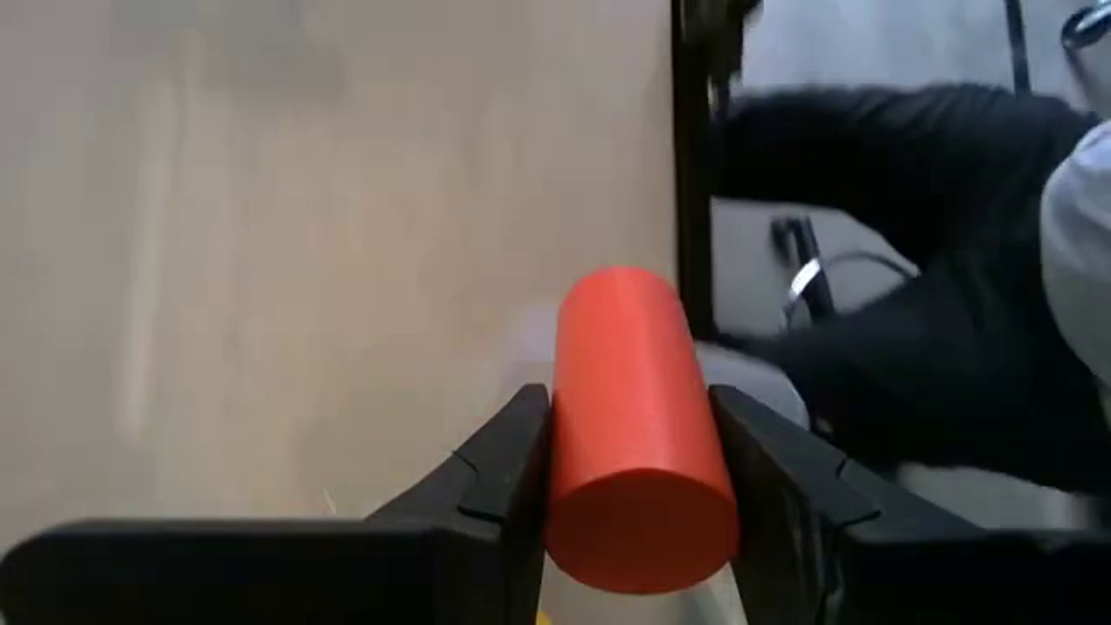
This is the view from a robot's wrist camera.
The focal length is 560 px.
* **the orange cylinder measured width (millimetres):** 25
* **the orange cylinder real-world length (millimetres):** 60
